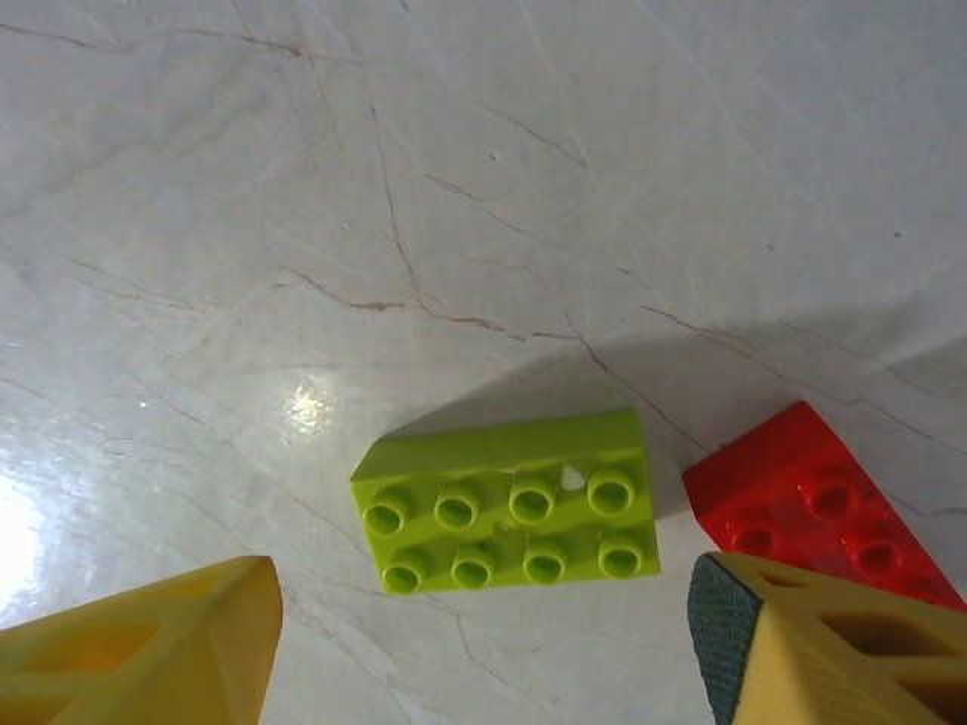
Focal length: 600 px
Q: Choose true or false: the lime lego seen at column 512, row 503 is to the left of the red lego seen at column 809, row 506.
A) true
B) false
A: A) true
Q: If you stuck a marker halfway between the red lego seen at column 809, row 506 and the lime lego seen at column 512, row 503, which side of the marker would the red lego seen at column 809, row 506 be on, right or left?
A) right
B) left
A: A) right
